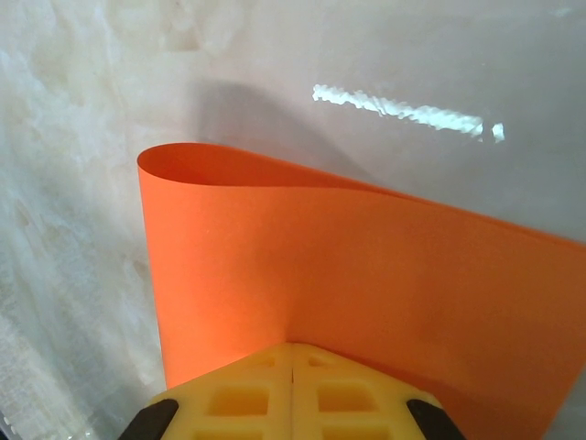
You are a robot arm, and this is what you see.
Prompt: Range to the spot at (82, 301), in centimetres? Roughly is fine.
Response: 16 centimetres

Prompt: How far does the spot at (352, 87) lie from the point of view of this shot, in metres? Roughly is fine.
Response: 0.06 metres

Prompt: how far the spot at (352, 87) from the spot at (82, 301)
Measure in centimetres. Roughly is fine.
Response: 15 centimetres

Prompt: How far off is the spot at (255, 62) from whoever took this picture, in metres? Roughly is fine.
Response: 0.07 metres

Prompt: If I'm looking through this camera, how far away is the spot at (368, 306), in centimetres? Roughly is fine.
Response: 8 centimetres

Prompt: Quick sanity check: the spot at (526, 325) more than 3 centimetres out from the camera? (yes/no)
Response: yes

